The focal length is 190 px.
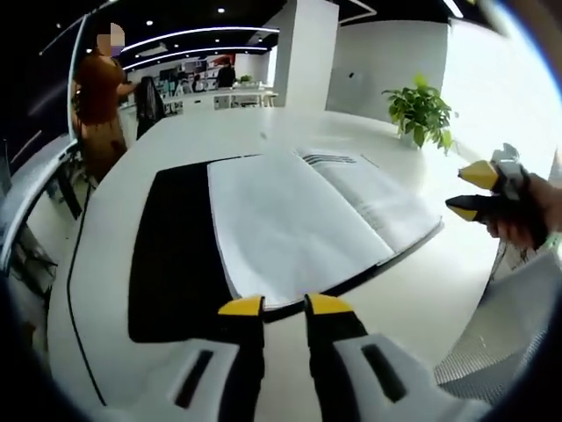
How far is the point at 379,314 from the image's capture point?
14.4 centimetres

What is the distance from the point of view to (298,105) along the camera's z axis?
8.607ft

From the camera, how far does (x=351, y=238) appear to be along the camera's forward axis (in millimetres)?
210

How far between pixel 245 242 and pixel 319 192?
5.48 inches

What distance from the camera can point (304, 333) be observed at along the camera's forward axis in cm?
13.2

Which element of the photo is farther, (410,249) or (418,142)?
(418,142)

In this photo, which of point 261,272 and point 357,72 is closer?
point 261,272

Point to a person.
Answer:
[97, 88]

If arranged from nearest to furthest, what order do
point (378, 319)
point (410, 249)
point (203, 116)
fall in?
1. point (378, 319)
2. point (410, 249)
3. point (203, 116)

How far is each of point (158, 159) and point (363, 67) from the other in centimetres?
348.4

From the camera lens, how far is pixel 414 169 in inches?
18.02

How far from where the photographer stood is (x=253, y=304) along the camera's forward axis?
0.09m

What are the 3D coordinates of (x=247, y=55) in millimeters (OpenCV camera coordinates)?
(-1248, -5346, 4628)

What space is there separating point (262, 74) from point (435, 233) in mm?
7075

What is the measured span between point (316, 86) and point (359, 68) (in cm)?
96.2

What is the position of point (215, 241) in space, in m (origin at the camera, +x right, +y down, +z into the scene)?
(-0.077, 0.034, 0.199)

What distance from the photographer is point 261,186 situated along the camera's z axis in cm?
28.4

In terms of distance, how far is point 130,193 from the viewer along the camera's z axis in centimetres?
25.4
